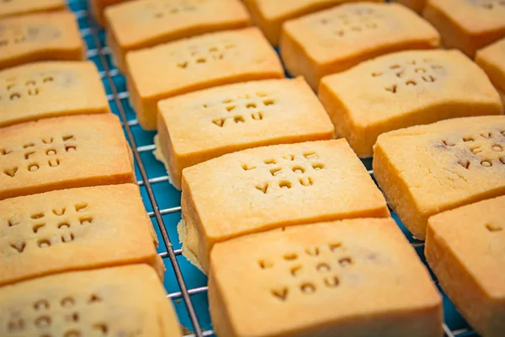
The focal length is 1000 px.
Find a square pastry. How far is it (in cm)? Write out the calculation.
Location: (273, 193)
Edges: (182, 210), (369, 174)
Span in the image = sqrt((369 - 182)**2 + (210 - 174)**2) = 190 px
Actual span ~ 5.0 cm
Distance from the camera = focal length * actual span / span in the image = 1000 * 5.0 / 190 = 26.3 cm
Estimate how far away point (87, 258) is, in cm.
24.4
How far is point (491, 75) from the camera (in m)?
0.32
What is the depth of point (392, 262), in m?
0.24
